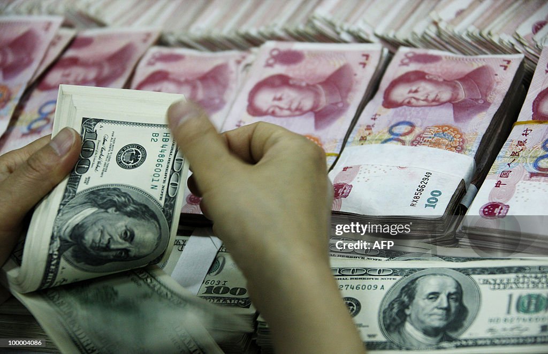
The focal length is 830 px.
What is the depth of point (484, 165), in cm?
45.4
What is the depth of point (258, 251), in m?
0.333
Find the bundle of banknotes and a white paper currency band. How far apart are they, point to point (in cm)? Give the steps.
Bundle of banknotes: at (426, 141), depth ~ 45.9 cm
White paper currency band: at (410, 159), depth ~ 44.8 cm
Offset across the image ~ 1.5 cm
Depth offset = 45.9 - 44.8 = 1.1 cm
Straight-line distance = sqrt(offset across the image**2 + depth offset**2) = sqrt(1.5**2 + 1.1**2) = 1.9 cm
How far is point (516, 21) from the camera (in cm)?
52.1
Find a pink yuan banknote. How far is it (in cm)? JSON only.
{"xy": [436, 99], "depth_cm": 48.3}
